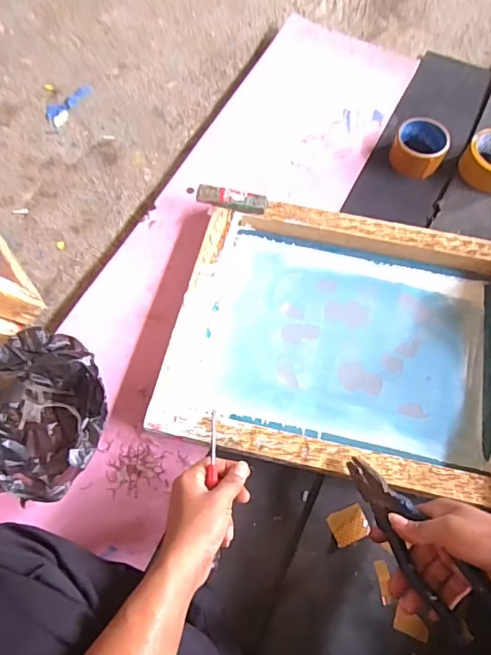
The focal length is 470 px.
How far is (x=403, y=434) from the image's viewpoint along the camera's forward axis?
0.612m

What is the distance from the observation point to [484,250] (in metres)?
0.674

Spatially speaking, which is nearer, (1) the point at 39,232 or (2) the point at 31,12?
(1) the point at 39,232

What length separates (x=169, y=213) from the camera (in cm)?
73.7

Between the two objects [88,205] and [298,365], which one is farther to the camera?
[88,205]

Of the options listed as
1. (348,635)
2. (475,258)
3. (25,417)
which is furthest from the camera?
(475,258)

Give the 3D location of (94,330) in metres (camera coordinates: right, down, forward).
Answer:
(-0.213, 0.005, 0.663)

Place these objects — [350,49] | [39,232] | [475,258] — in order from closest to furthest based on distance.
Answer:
[475,258] → [39,232] → [350,49]

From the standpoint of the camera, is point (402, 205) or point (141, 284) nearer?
point (141, 284)

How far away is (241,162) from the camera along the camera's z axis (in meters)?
0.778

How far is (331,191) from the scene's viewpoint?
29.73 inches

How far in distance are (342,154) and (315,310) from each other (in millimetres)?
293

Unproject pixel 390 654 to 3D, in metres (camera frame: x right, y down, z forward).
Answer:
(0.160, 0.359, 0.516)

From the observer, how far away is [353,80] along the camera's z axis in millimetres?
847

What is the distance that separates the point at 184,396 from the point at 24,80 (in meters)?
0.679

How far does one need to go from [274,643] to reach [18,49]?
3.467ft

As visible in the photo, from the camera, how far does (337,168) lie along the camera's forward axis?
0.775 m

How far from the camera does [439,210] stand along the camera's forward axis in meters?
0.739

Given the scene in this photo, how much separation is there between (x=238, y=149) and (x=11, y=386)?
0.518 meters

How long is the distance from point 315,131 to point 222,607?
724 millimetres

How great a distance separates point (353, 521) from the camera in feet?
1.871

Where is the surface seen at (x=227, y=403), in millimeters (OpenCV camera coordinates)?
(-24, 100, 619)

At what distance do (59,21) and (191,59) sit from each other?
10.85 inches
